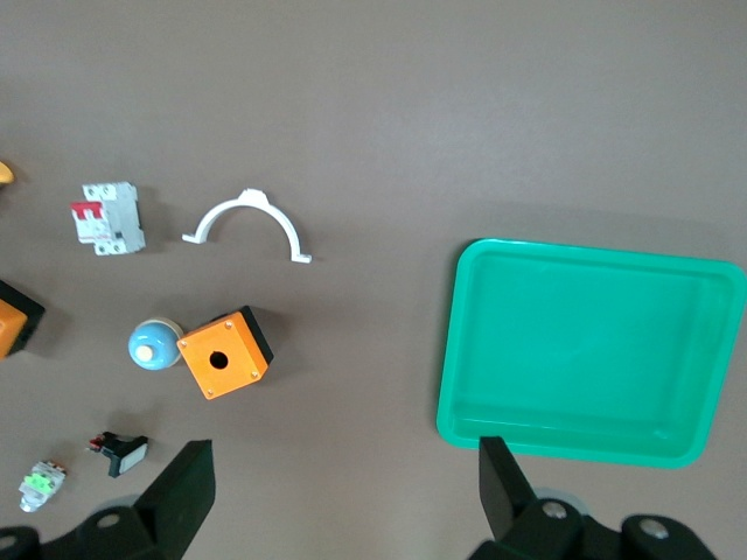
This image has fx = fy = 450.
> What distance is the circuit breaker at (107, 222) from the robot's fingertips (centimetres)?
43.7
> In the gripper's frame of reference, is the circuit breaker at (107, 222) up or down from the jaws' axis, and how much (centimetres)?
8.6 up
